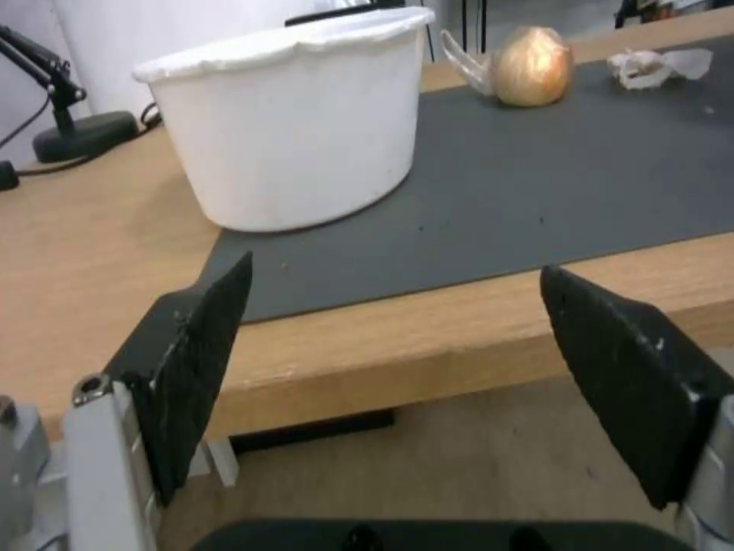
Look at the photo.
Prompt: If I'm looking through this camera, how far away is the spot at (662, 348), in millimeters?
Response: 80 mm.

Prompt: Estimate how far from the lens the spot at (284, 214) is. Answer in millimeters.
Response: 264 mm.

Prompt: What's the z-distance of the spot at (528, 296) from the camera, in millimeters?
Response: 191 mm.

